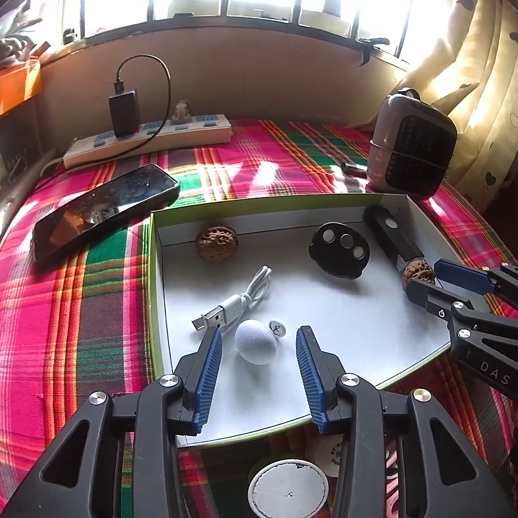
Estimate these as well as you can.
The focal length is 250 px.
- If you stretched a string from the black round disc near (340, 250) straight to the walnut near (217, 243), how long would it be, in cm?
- Straight line: 8.9 centimeters.
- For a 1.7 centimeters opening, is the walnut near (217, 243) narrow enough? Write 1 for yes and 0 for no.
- 0
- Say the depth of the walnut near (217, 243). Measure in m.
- It's 0.161 meters away.
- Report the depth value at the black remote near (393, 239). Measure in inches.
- It's 7.4 inches away.
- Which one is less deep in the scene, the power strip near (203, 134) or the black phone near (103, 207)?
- It looks like the black phone is nearer.
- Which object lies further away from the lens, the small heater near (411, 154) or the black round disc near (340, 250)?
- The small heater, I'd say.
